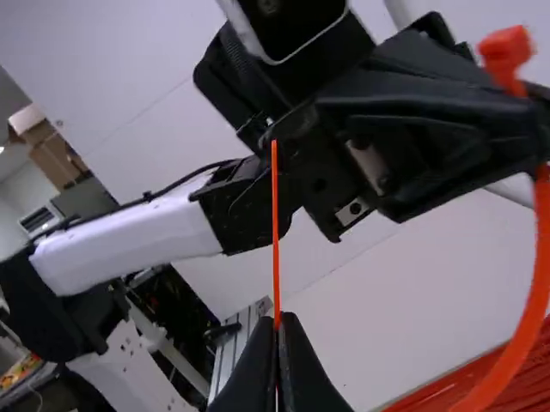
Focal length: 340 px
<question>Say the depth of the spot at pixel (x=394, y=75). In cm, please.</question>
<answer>11.6</answer>
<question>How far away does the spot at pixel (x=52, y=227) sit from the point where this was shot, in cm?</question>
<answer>33.4</answer>
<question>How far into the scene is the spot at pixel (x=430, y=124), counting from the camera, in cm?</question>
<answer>9.8</answer>
